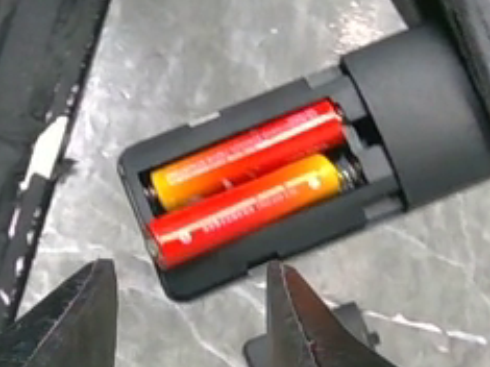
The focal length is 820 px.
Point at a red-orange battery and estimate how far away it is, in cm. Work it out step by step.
Position in the image: (317, 128)
Edges: (153, 194), (342, 119)
Span in pixels = sqrt((342 - 153)^2 + (194 - 119)^2) = 203 px
True span ≈ 4.4 cm
Depth = focal length * true span / span in pixels = 820 * 4.4 / 203 = 17.8 cm
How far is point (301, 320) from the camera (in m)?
0.114
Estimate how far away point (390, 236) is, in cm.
39.0
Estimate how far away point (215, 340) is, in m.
0.371
